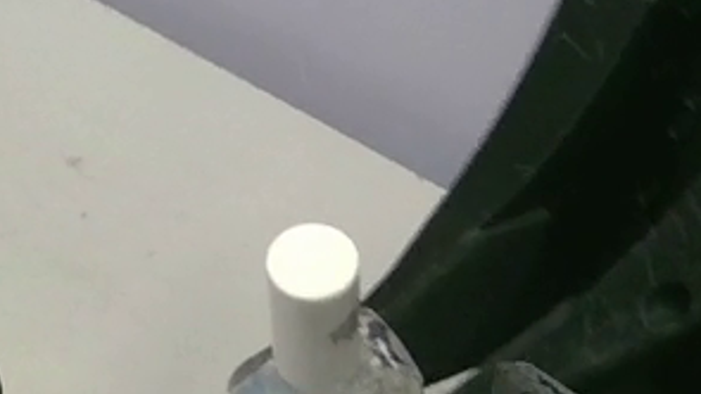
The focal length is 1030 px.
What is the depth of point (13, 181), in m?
0.697
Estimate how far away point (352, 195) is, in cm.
78.4
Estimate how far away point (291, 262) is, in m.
0.169
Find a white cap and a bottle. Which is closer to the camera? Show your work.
White cap: at (310, 262), depth ≈ 16.9 cm
Bottle: at (324, 392), depth ≈ 19.0 cm
Compare the depths: 16.9 < 19.0
Closer: white cap
